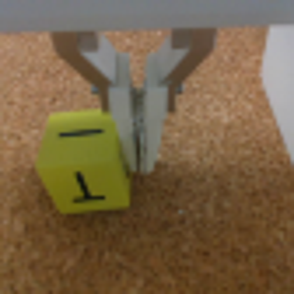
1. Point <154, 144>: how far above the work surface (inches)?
1.2 inches.
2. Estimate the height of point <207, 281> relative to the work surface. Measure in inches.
0.0 inches.
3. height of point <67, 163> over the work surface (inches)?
1.6 inches.
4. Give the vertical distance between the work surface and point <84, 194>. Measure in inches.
0.8 inches.
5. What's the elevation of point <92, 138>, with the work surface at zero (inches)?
1.6 inches.
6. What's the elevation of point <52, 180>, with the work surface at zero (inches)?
1.2 inches.
